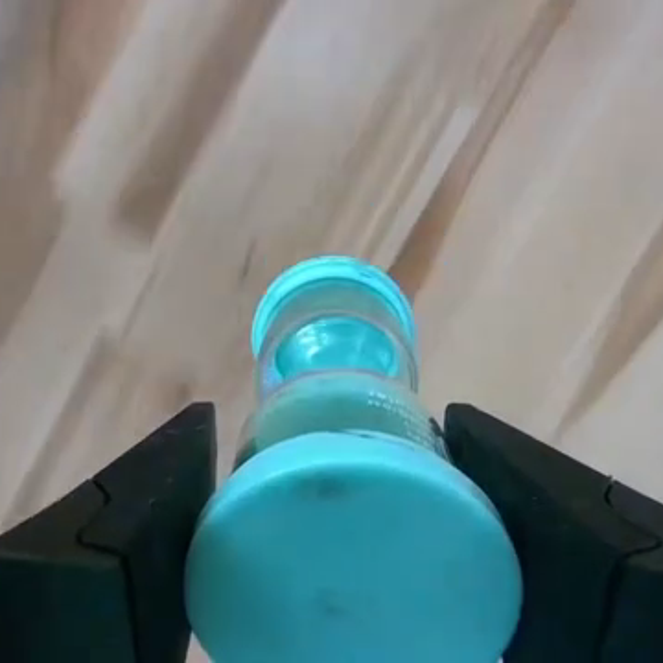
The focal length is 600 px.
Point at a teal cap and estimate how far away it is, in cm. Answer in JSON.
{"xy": [350, 568], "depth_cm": 7.6}
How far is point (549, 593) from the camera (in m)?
0.073
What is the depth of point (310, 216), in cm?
23.7
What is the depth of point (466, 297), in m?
0.248
